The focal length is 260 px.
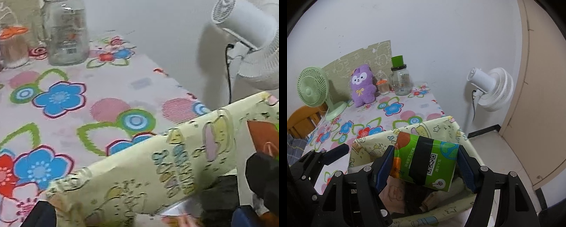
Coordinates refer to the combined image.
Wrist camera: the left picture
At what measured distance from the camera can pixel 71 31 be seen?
433 millimetres

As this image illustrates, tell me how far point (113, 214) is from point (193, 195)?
0.078 meters

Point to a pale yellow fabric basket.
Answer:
(174,174)

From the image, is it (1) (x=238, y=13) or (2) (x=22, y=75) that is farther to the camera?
(1) (x=238, y=13)

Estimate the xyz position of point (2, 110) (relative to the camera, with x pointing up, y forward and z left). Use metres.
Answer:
(0.007, 0.366, 0.209)

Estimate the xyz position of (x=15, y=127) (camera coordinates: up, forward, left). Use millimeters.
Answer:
(-17, 334, 170)

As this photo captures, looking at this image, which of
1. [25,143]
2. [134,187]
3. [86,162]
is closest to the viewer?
[134,187]

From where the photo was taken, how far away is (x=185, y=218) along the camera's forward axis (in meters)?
0.151

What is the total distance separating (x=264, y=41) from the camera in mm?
611

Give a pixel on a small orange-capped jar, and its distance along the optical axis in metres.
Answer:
[13,45], 0.453 metres

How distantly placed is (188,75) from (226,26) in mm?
258

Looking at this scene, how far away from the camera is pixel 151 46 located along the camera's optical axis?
70.7 cm

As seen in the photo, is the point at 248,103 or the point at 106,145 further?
the point at 106,145

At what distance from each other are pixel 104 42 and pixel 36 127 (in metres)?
0.282

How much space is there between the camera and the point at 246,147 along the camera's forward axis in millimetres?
122

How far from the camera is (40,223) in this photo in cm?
9.0

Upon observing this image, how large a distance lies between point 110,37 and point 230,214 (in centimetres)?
49.7

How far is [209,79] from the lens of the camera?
35.01 inches

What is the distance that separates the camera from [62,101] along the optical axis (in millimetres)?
379
